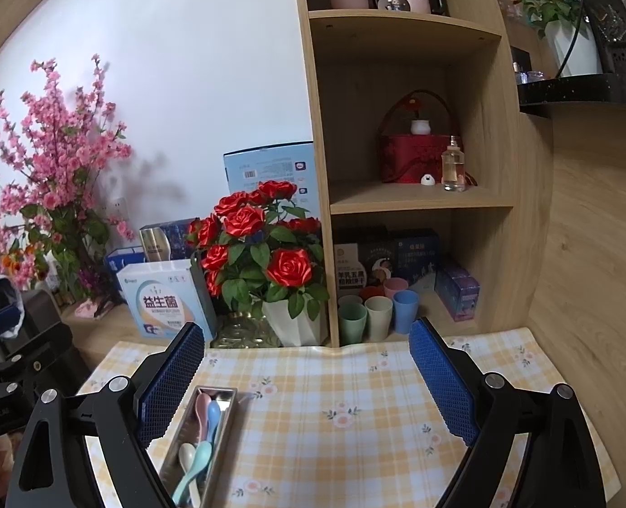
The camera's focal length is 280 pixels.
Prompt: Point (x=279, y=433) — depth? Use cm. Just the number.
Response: 44.2

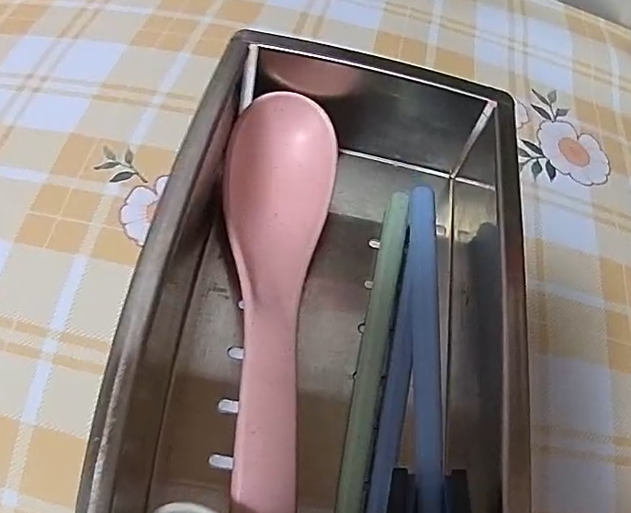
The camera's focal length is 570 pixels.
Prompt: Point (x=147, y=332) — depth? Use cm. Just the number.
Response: 12.2

